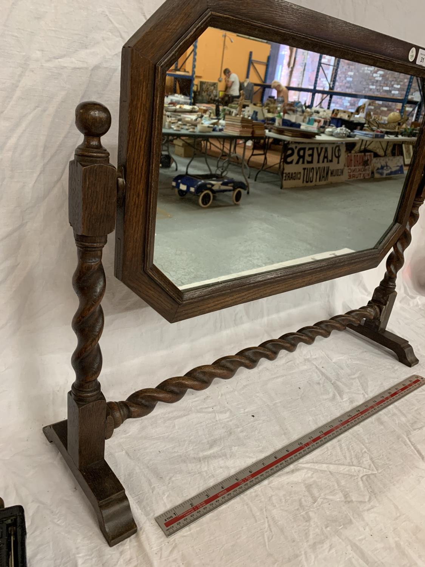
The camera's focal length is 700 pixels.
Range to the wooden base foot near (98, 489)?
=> 0.831 meters
